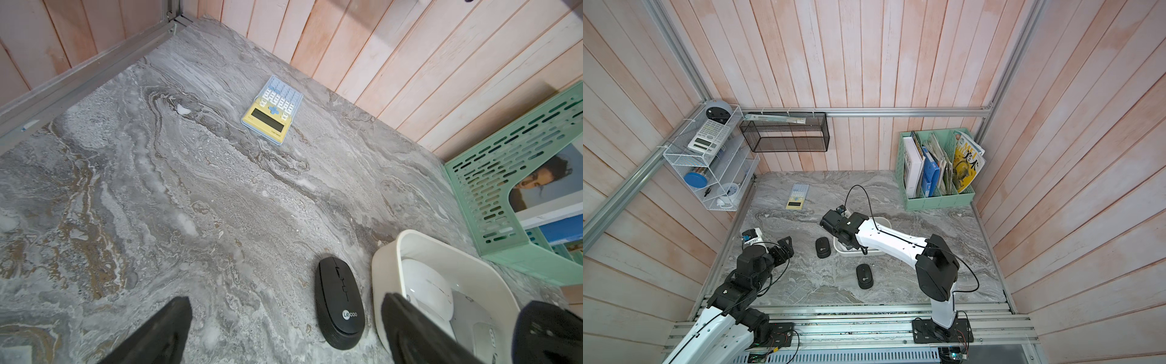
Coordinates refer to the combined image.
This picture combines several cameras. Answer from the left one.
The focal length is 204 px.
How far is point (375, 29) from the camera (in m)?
0.446
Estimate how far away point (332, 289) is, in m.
0.250
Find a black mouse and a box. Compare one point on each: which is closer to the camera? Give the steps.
Black mouse: at (339, 302), depth ≈ 24.1 cm
Box: at (385, 261), depth ≈ 29.0 cm
Depths: 24.1 < 29.0
Answer: black mouse
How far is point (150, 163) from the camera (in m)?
0.260
